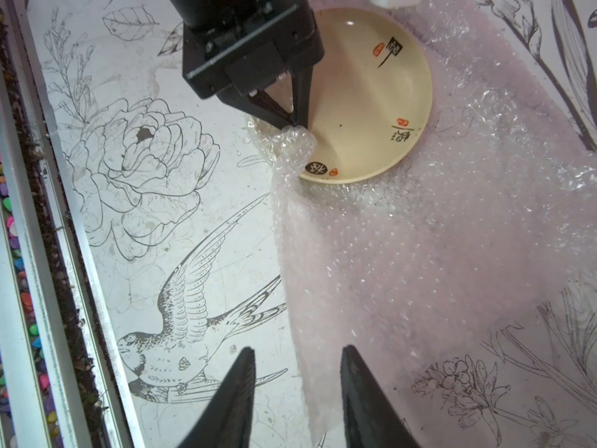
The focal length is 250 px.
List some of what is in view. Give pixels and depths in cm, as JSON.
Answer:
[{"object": "bubble wrap", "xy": [449, 252], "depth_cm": 20.1}, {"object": "plate", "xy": [371, 97], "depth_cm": 23.0}]

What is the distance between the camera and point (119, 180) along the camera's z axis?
21.9 cm

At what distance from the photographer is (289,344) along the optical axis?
19.0 cm

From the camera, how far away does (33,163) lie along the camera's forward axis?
232 mm

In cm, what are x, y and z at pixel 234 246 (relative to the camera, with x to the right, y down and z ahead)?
(-5.2, 1.7, 20.5)

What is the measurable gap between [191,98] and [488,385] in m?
0.33

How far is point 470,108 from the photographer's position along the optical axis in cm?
22.6

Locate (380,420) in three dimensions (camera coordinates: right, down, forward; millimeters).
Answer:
(20, 46, 64)

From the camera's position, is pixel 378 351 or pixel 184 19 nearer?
pixel 184 19

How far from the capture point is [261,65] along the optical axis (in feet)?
0.45

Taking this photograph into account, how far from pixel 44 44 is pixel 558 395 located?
0.53 metres

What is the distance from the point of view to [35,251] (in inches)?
8.25

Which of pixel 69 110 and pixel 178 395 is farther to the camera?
pixel 69 110

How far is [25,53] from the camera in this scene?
0.25 metres

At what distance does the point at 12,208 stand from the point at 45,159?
0.05 m

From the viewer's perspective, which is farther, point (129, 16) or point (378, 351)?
point (129, 16)

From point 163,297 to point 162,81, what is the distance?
0.614 ft

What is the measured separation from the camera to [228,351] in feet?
0.62
